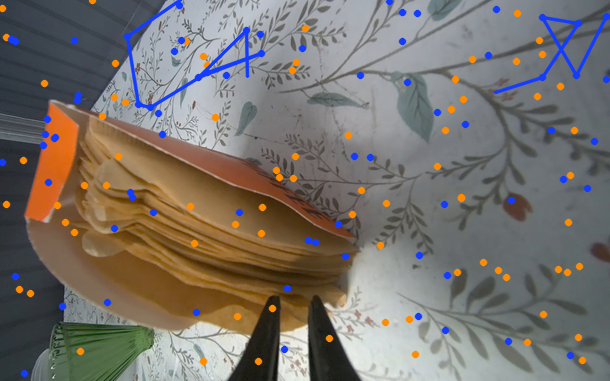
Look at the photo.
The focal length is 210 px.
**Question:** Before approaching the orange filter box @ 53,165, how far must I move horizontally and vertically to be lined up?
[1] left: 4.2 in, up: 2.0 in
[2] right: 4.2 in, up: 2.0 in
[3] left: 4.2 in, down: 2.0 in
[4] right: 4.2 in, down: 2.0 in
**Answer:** 1

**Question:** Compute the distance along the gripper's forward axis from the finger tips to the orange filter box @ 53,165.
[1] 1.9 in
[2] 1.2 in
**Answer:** 2

